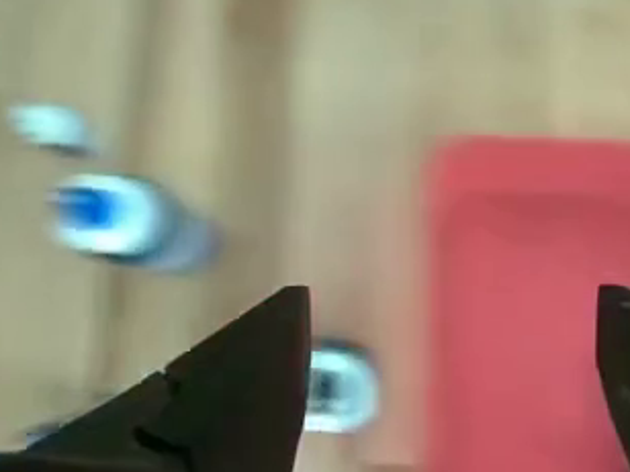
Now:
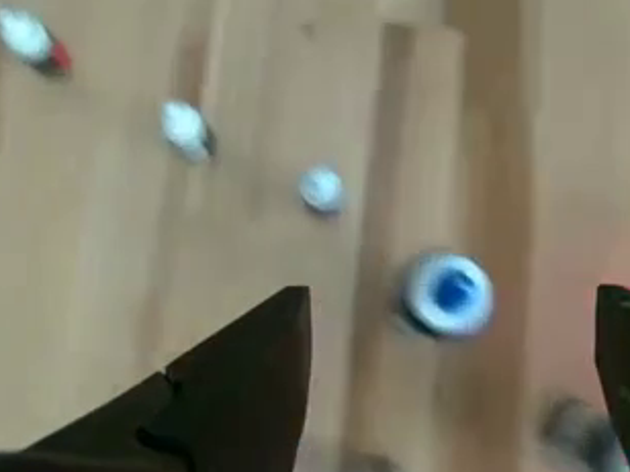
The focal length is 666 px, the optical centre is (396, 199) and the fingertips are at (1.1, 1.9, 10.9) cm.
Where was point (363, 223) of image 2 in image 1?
[115, 162]
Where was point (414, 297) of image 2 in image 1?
[171, 233]
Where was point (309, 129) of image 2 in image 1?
[62, 69]
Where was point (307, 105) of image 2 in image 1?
[59, 45]
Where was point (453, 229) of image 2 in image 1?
[210, 163]
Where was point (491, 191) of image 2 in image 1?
[252, 121]
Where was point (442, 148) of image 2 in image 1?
[198, 80]
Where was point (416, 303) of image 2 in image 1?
[173, 239]
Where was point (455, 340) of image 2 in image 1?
[213, 272]
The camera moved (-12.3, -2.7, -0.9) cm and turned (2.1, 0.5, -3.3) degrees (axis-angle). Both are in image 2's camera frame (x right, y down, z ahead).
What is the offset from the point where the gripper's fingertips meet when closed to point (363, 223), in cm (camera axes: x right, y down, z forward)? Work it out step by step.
In image 1: (115, 162)
Lens distortion: small
With the camera's turn undone = (115, 162) rotated by (-2.1, -0.5, 3.3) degrees = (111, 170)
Parallax in x = 111 - 363 = -252 px
Pixels from centre = 111 - 396 = -285 px
Depth = (focal length * move right - pixels from centre * move ahead) / parallax = (666 * (-12.3) - (-285) * (-0.9)) / (-252) = (-8191.8 - 256.5) / (-252) = -8448.3 / (-252) = 33.5 cm
Right of the camera = (x - centre x) * depth / focal length = (363 - 396) * 33.5 / 666 = -1.7 cm
Down from the camera = (y - centre y) * depth / focal length = (223 - 199) * 33.5 / 666 = 1.2 cm
Offset = (right, down, depth) - fingertips = (-1.7, 1.2, 33.5) - (1.1, 1.9, 10.9) = (-2.8, -0.7, 22.6) cm
Between the fingers? no
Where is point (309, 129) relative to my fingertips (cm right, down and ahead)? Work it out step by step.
In image 1: (62, 69)
Lens distortion: small
With the camera's turn undone = (62, 69) rotated by (-2.1, -0.5, 3.3) degrees = (64, 75)
Parallax in x = 64 - 309 = -245 px
Pixels from centre = 64 - 396 = -332 px
Depth = (focal length * move right - pixels from centre * move ahead) / parallax = (666 * (-12.3) - (-332) * (-0.9)) / (-245) = (-8191.8 - 298.8) / (-245) = -8490.6 / (-245) = 34.7 cm
Right of the camera = (x - centre x) * depth / focal length = (309 - 396) * 34.7 / 666 = -4.5 cm
Down from the camera = (y - centre y) * depth / focal length = (129 - 199) * 34.7 / 666 = -3.6 cm
Offset = (right, down, depth) - fingertips = (-4.5, -3.6, 34.7) - (1.1, 1.9, 10.9) = (-5.6, -5.5, 23.8) cm
Between the fingers? no
